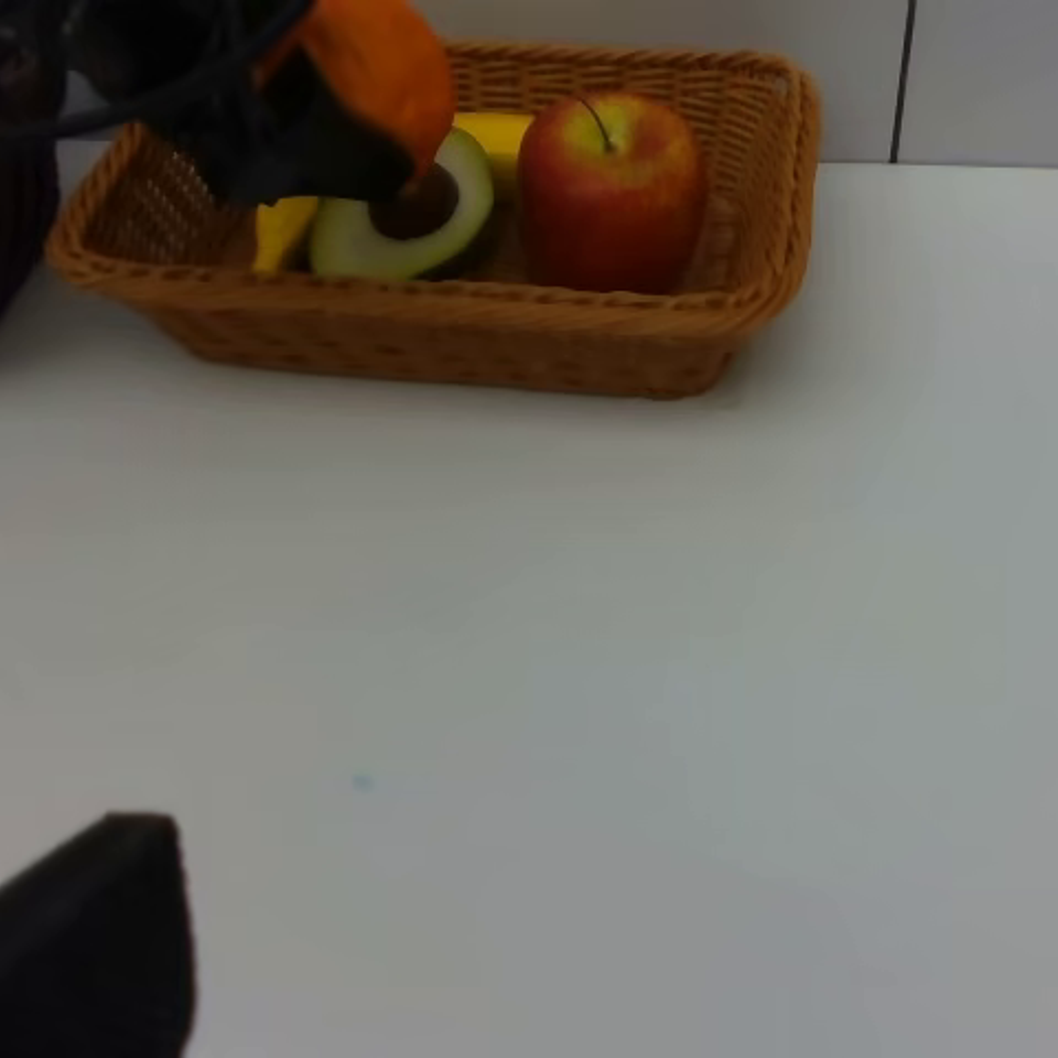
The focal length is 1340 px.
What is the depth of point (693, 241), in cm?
58.2
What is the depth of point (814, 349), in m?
0.600
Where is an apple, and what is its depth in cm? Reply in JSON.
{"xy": [611, 188], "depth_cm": 54.1}
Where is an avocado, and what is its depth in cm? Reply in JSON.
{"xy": [406, 217], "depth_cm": 57.1}
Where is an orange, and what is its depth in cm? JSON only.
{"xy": [384, 78], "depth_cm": 48.1}
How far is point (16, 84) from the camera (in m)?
0.540
